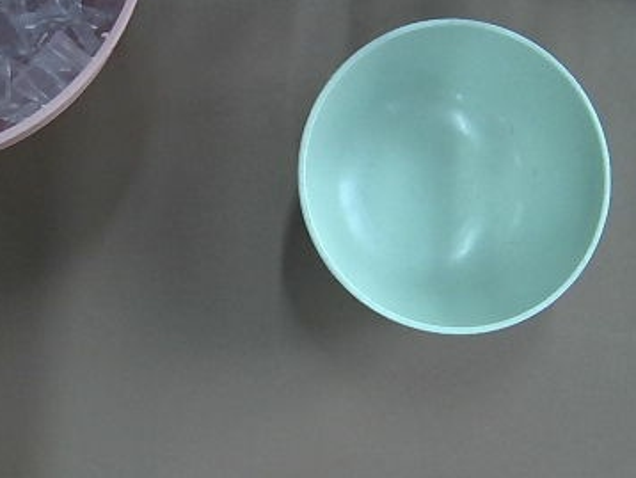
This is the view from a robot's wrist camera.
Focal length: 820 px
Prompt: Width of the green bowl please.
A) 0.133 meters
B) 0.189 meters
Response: A) 0.133 meters

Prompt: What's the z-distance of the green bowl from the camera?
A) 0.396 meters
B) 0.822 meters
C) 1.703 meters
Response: A) 0.396 meters

